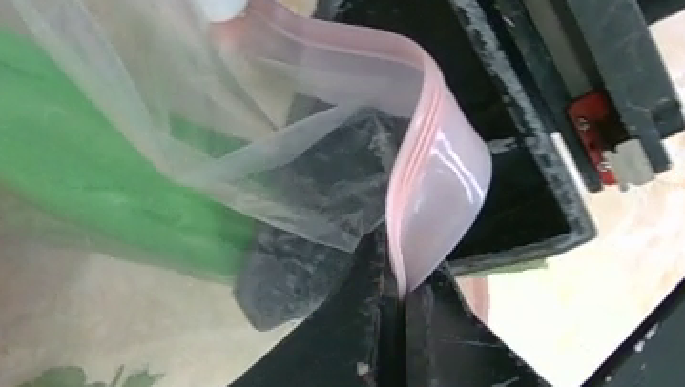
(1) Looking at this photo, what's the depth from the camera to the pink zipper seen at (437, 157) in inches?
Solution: 5.3
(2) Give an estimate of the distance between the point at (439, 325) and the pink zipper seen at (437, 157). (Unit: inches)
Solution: 1.5
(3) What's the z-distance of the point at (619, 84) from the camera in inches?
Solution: 5.3
